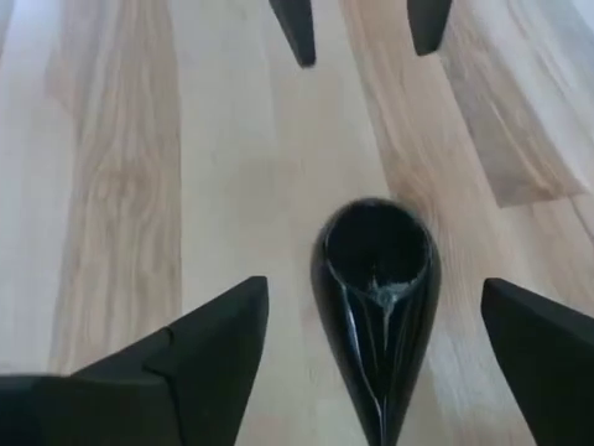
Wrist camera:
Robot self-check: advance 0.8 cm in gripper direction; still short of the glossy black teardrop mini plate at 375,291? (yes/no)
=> yes
